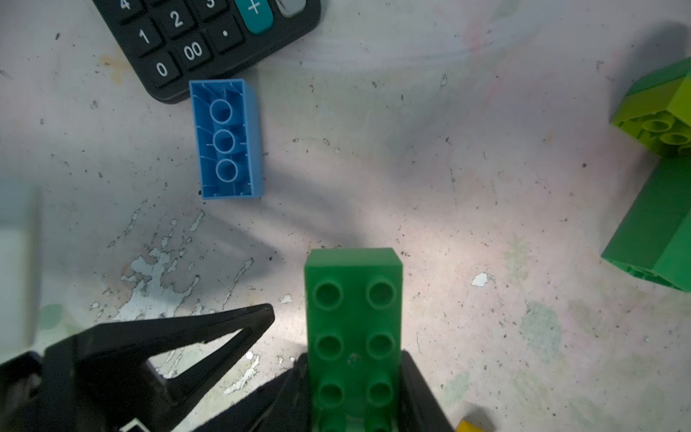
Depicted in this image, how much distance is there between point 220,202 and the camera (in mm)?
171

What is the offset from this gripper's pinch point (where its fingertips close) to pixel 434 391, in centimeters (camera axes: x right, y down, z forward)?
(6.8, 7.4, 9.9)

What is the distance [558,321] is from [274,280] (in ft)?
0.721

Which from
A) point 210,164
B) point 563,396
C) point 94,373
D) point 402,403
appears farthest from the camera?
point 563,396

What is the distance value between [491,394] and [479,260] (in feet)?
0.343

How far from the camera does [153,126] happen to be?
0.163 m

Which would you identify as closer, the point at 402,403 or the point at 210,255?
the point at 402,403

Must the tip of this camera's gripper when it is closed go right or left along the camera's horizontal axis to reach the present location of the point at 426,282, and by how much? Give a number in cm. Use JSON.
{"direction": "right", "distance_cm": 5.7}

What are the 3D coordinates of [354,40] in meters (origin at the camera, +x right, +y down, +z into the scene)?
(0.003, -0.113, 0.161)

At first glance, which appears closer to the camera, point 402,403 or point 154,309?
point 402,403

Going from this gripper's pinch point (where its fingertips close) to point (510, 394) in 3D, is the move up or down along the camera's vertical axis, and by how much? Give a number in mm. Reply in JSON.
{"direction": "down", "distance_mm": 77}

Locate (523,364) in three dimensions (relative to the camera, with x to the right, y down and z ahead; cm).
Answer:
(13.9, 10.4, 19.3)

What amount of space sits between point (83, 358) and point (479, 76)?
0.251 meters

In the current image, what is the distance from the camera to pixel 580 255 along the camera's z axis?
18.3 centimetres

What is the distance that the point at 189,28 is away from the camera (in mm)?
142

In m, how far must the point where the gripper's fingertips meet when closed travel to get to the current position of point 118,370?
0.099

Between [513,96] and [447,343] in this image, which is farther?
[447,343]

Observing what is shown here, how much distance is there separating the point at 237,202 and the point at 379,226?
0.102m

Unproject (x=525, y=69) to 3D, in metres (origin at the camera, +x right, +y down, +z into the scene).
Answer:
(0.121, -0.099, 0.166)

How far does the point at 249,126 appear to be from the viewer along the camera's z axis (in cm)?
14.7

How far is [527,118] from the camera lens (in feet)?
0.558

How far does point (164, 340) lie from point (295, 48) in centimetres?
17.2

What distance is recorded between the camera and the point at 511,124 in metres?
0.170

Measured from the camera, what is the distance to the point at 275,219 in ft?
0.569

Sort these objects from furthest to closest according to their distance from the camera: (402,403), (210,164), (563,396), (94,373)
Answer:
(563,396) → (210,164) → (94,373) → (402,403)

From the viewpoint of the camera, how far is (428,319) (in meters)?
0.186

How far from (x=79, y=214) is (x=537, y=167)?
32.5 centimetres
